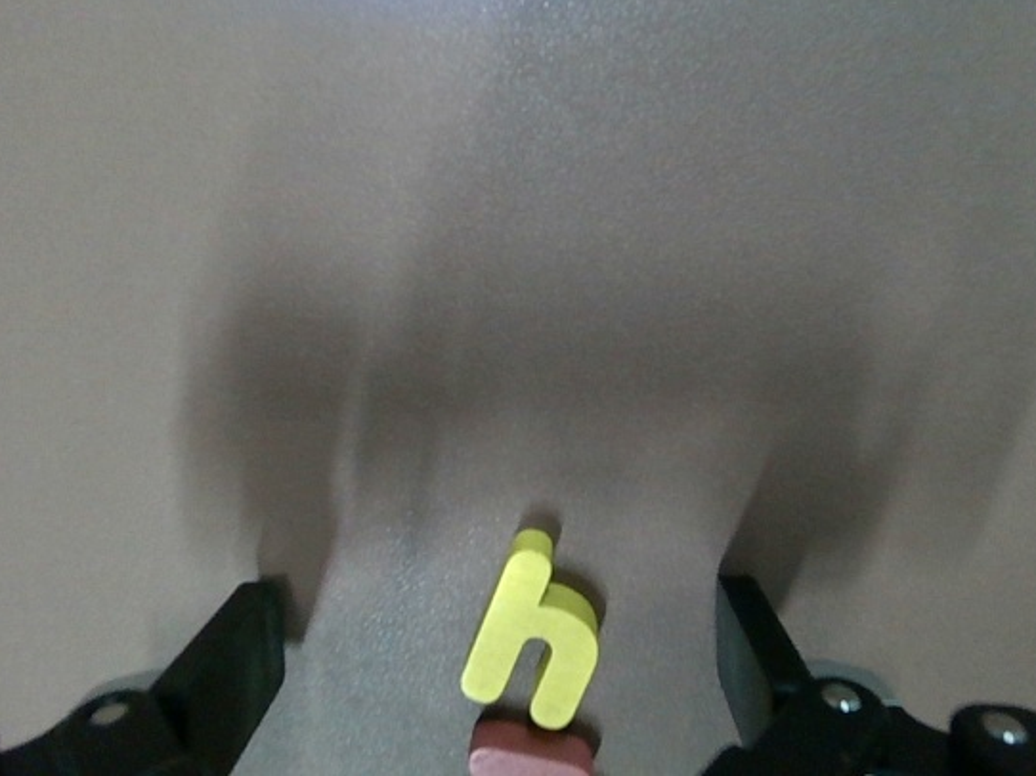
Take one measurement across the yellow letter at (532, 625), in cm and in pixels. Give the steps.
Actual size ≈ 2.2 cm
Edges: (489, 608), (597, 651)
Size in the image = √((597 - 489)² + (651 - 608)²) = 116 px
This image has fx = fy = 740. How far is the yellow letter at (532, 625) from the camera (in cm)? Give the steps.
Depth = focal length × actual size / size in the image = 740 × 2.2 / 116 = 14.0 cm
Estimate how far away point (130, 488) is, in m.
0.145
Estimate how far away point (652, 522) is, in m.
0.142
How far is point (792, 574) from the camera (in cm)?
14.2
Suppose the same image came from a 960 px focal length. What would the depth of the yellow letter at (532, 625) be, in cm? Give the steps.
Depth = focal length × actual size / size in the image = 960 × 2.2 / 116 = 18.2 cm
